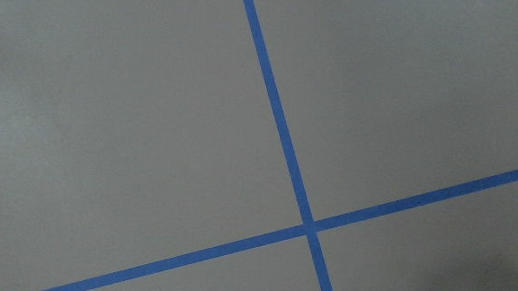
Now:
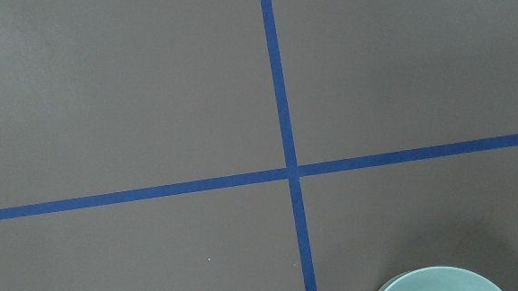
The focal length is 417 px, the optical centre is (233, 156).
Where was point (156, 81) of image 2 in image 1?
[166, 152]
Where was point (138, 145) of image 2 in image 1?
[156, 217]
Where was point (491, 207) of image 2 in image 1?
[506, 242]
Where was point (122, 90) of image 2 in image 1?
[135, 164]
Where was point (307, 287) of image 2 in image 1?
out of view
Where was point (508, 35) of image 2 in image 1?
[497, 75]
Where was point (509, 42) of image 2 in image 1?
[499, 82]
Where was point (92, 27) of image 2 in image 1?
[100, 106]
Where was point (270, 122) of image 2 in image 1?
[281, 181]
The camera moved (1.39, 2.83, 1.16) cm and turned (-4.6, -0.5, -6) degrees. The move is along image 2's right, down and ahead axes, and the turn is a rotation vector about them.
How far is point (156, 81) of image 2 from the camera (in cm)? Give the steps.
Match in image 1: (166, 152)
Lens distortion: small
Without the rotation = (166, 152) rotated by (4.6, 0.5, 6) degrees = (172, 112)
Disparity in y = 112 − 81 = 31 px
Pixels from centre = 112 − 156 = -44 px
Depth = (focal length × move down − pixels from centre × move ahead) ÷ disparity = (417 × 2.83 − (-44) × 1.16) ÷ 31 = (1180.11 − (-51.04)) ÷ 31 = 1231.15 ÷ 31 = 39.7 cm
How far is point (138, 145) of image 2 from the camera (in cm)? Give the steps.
Match in image 1: (156, 217)
Lens distortion: small
Without the rotation = (156, 217) rotated by (4.6, 0.5, 6) degrees = (156, 175)
Disparity in y = 175 − 145 = 30 px
Pixels from centre = 175 − 156 = 19 px
Depth = (focal length × move down − pixels from centre × move ahead) ÷ disparity = (417 × 2.83 − 19 × 1.16) ÷ 30 = (1180.11 − 22.04) ÷ 30 = 1158.07 ÷ 30 = 38.6 cm
